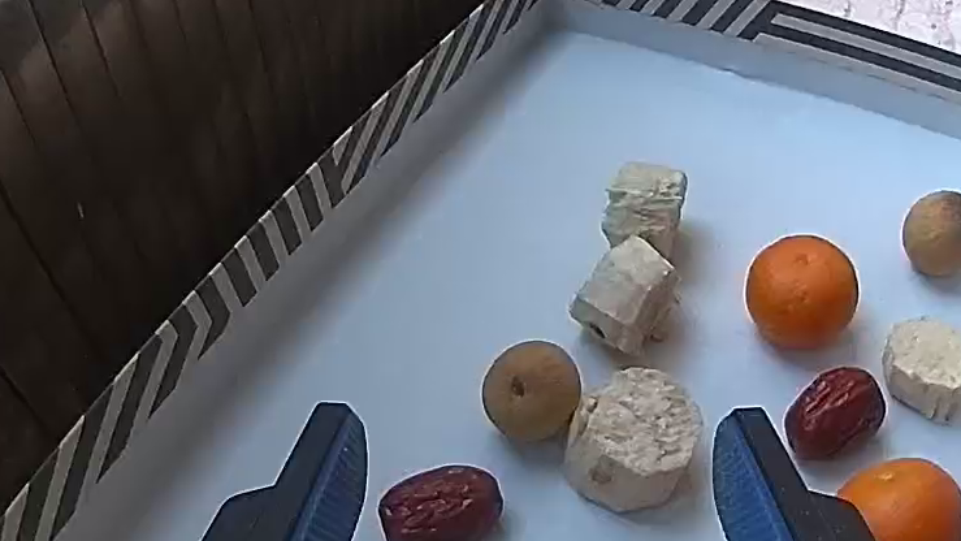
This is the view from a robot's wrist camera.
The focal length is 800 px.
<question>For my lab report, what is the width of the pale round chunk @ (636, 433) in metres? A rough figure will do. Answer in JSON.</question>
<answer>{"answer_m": 0.03}</answer>
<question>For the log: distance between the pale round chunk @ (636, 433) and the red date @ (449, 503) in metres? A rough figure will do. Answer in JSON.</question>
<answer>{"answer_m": 0.05}</answer>
